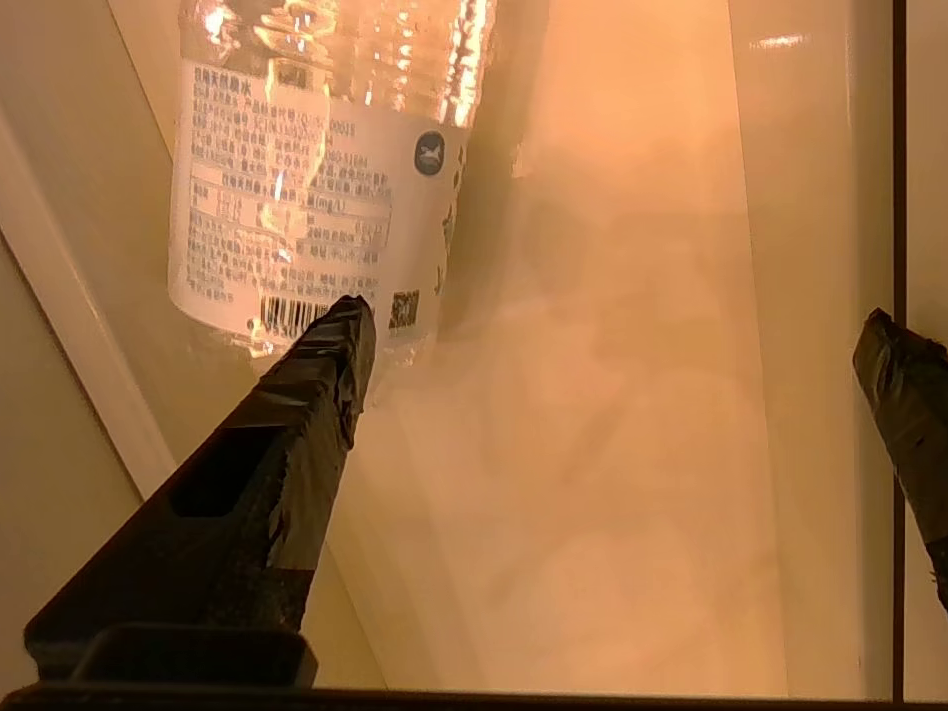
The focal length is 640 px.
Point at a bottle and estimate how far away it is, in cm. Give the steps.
Pixel: (328, 88)
Endpoints: (174, 172), (458, 183)
Size in the image = √((458 − 174)² + (183 − 172)²) = 284 px
Real size ≈ 6.3 cm
Distance = focal length × real size / size in the image = 640 × 6.3 / 284 = 14.2 cm
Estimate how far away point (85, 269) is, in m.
0.148
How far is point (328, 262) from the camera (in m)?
0.143
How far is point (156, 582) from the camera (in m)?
0.061
